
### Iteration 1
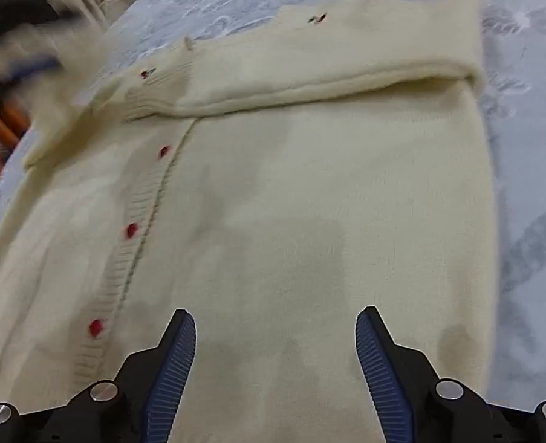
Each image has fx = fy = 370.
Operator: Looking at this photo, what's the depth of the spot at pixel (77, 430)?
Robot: 60 mm
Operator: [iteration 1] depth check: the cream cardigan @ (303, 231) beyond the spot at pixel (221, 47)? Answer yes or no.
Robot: no

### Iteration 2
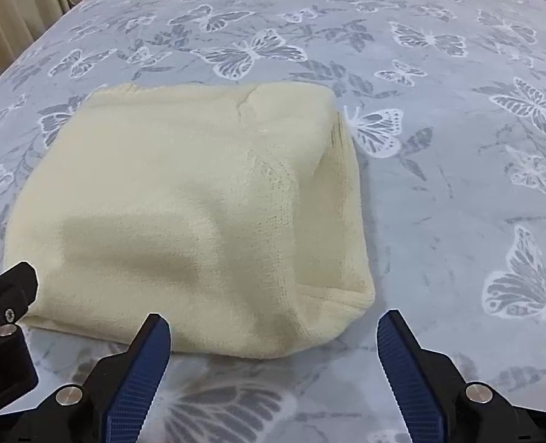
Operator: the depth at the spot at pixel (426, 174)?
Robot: 322 mm
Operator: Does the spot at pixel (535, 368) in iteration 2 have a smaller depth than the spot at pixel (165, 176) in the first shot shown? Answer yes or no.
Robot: yes
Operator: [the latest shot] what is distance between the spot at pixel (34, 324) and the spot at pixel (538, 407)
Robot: 371 mm
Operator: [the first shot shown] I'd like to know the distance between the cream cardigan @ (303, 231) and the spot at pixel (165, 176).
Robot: 137 mm
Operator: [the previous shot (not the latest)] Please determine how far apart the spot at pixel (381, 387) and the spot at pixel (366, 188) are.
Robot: 148 mm
